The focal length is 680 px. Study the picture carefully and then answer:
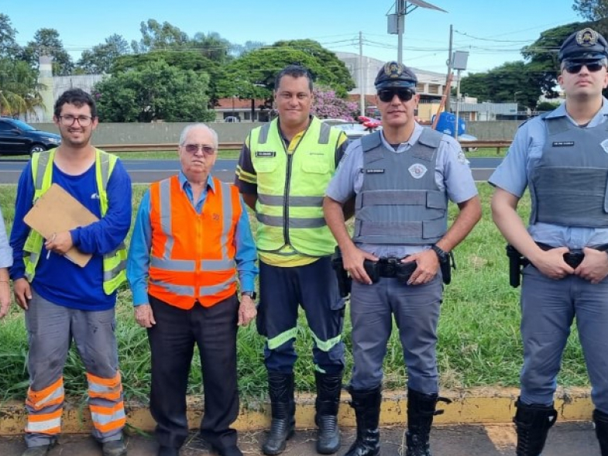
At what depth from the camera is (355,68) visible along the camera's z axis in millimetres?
72792

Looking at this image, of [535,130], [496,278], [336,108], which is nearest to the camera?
[535,130]

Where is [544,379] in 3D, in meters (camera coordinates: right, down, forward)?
(1.16, 0.73, 3.38)

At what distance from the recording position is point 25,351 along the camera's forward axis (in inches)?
164

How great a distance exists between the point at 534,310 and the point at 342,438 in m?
1.34

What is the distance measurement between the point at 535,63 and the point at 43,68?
4368cm

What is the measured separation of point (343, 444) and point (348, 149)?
5.40ft

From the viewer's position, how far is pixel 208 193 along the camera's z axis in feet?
11.4

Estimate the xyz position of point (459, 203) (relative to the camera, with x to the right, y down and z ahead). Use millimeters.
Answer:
(763, -122, 3411)

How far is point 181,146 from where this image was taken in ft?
11.5

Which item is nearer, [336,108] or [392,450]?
[392,450]

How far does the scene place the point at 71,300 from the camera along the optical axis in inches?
134

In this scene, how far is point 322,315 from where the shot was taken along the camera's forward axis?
367 centimetres

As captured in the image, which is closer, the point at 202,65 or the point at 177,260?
the point at 177,260

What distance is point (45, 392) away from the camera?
3.50 metres

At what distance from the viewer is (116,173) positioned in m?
3.49

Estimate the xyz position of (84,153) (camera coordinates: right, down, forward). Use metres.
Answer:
(-1.14, -0.38, 3.43)

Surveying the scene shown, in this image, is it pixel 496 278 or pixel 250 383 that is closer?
pixel 250 383

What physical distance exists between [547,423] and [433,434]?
77cm

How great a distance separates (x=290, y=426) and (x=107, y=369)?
3.58 ft

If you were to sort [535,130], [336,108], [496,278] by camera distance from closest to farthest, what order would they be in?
[535,130], [496,278], [336,108]

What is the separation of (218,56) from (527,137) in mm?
68316

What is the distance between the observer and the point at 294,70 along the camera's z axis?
12.0 ft
